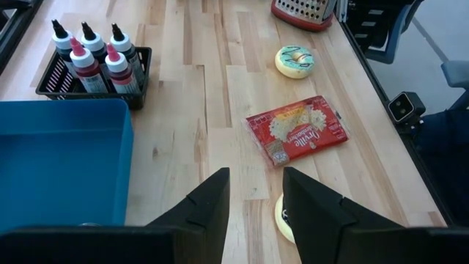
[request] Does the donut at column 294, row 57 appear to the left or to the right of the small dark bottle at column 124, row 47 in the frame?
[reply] right
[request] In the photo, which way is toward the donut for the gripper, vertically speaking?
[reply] up
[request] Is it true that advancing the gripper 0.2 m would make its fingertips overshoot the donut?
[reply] no
